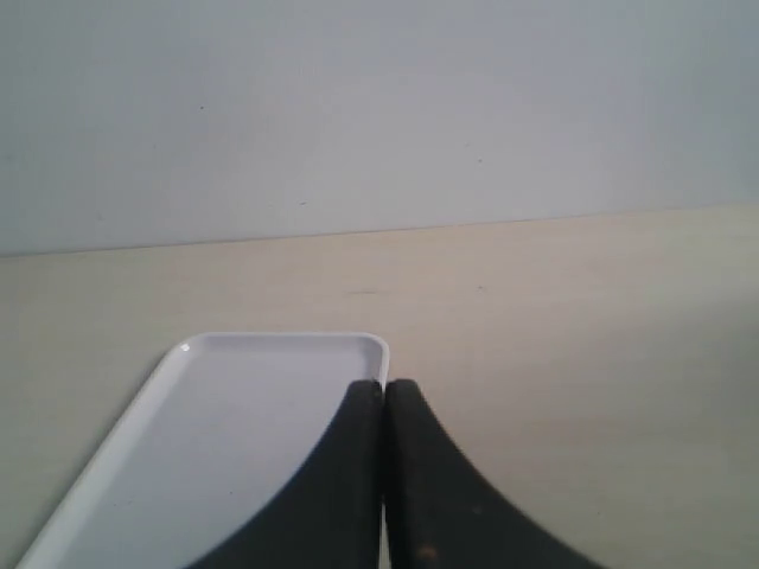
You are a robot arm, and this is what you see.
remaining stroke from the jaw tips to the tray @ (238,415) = 27.7 centimeters.
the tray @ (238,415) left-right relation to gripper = Left.
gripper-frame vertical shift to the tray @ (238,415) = Down by 19.2 centimeters.
